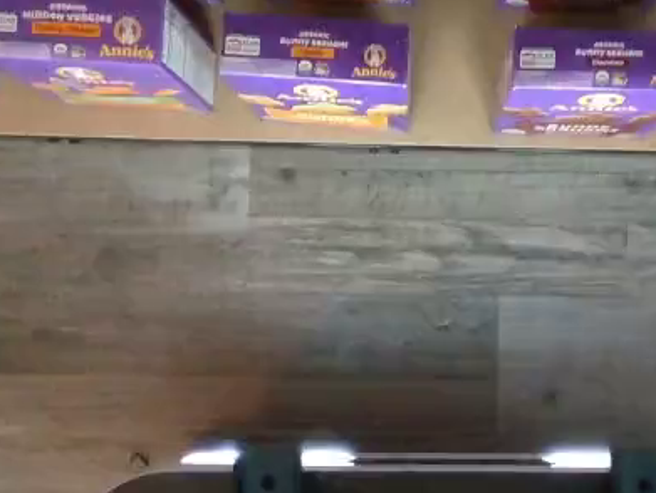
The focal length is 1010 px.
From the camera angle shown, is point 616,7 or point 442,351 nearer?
point 616,7

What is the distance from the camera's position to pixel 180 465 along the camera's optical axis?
68.9 cm

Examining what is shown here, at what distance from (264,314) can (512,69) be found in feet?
1.30

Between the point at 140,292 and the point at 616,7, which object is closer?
the point at 616,7

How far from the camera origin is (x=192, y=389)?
3.334 feet

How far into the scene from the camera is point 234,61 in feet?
2.45

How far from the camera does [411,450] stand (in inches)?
39.03

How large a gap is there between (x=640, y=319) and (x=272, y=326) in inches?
14.27

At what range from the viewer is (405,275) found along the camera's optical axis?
3.282 feet

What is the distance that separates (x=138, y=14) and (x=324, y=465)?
35.3 centimetres

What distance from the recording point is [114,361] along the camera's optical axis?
1025 mm

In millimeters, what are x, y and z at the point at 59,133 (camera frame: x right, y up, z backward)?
(-254, 108, -982)

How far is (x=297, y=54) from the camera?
742 millimetres

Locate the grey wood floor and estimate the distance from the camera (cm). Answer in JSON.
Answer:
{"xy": [346, 294], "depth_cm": 100.5}

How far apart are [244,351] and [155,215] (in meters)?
0.16

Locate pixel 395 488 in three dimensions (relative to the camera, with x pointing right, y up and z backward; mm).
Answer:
(44, -157, -657)

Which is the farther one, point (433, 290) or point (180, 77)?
point (433, 290)

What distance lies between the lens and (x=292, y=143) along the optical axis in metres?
1.01
